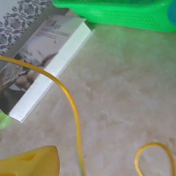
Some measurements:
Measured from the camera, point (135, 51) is forty-four centimetres away.
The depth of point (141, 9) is thirty-four centimetres.
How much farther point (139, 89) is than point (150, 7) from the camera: six centimetres.
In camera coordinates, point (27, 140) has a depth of forty-nine centimetres.
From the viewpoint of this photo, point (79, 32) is fifty-four centimetres away.
